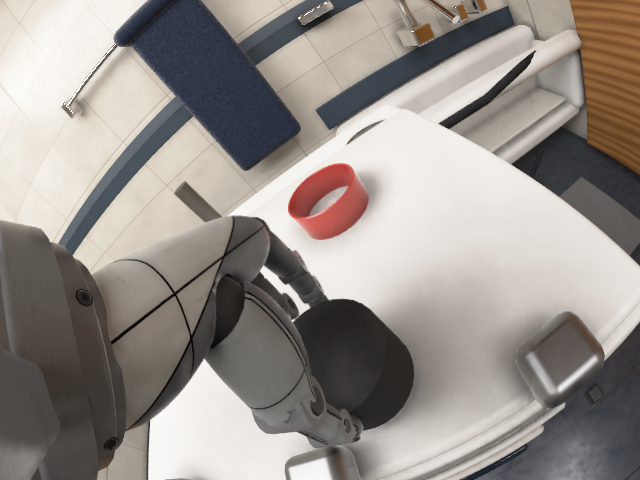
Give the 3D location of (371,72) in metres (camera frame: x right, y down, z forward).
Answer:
(0.228, -0.740, 1.125)

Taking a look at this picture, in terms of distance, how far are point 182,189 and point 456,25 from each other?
1423 mm

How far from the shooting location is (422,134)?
0.39 meters

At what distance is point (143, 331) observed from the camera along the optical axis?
0.05m

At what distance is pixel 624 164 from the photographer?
0.82m

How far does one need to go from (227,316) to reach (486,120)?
153.3cm

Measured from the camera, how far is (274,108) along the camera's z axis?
3.392 feet

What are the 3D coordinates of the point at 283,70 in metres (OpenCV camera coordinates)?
(-0.150, -0.698, 1.052)

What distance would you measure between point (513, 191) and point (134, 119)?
4.393 ft

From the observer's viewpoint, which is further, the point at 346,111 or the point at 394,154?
the point at 346,111

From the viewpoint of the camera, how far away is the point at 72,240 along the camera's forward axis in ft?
4.01

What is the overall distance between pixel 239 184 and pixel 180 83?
55.3 cm

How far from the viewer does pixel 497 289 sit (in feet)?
0.66

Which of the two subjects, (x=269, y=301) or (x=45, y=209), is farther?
(x=45, y=209)

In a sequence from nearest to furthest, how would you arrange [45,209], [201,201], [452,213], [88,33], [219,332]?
[219,332] < [452,213] < [201,201] < [88,33] < [45,209]

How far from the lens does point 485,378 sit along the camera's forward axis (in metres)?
0.17

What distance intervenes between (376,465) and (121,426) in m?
0.19

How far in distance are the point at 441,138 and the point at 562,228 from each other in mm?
217

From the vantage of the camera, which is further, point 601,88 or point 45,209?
point 45,209

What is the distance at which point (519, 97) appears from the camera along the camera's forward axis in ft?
3.74

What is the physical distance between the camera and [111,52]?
2.489ft

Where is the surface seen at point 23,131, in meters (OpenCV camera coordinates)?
(-1.455, -0.532, 0.816)

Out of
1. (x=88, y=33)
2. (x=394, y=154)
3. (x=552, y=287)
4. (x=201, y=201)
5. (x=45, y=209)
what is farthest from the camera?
(x=45, y=209)
